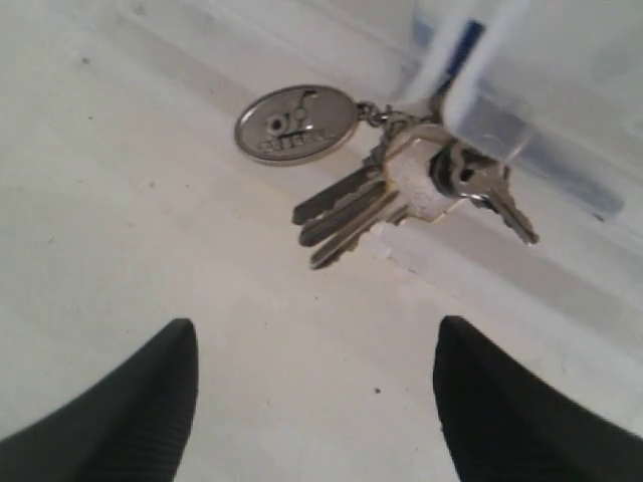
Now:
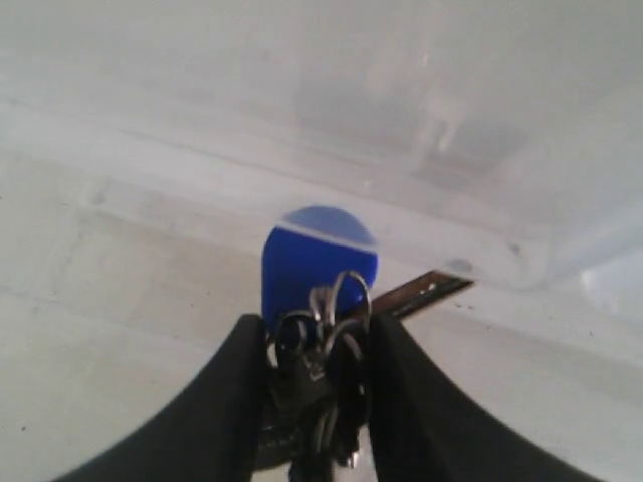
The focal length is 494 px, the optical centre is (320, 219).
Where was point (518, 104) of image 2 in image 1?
out of view
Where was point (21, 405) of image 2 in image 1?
[83, 135]
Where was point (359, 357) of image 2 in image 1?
moved
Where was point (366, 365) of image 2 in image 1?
on the gripper
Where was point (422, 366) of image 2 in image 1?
on the gripper
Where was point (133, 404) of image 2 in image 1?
[171, 148]
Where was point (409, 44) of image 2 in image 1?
out of view
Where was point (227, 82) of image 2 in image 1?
out of view
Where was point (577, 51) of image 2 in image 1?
out of view
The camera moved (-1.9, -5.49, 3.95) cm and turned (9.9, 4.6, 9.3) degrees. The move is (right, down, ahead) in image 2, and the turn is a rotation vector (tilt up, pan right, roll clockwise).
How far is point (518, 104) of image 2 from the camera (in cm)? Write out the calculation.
Same point in image 1: out of view, so can't triangulate
Depth by eye ≈ 24.0 cm
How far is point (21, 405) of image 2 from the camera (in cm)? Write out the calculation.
Same point in image 1: (83, 135)
Lens distortion: small
Corrected for the turn = (83, 135) rotated by (-9.9, -4.6, -9.3) degrees = (30, 263)
Disparity in y = 263 − 405 = -142 px
Pixels from centre = 263 − 219 = 44 px
Depth = (focal length × move down − pixels from centre × move ahead) / disparity = (494 × (-5.49) − 44 × 3.95) / (-142) = (-2712.06 − 173.8) / (-142) = -2885.86 / (-142) = 20.3 cm
